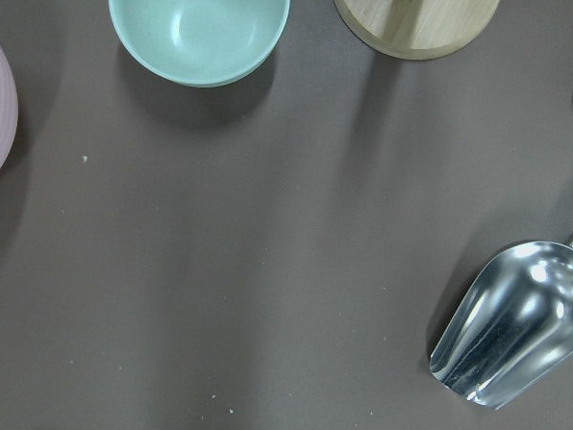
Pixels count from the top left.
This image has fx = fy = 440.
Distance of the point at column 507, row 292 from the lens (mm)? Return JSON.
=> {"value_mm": 355}
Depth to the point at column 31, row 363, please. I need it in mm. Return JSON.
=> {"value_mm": 376}
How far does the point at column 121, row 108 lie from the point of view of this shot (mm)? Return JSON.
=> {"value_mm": 383}
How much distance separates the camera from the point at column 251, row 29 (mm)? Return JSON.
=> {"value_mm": 369}
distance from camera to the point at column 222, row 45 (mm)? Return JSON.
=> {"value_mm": 375}
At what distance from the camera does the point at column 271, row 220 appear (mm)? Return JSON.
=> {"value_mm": 380}
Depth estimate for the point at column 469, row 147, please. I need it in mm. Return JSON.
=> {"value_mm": 382}
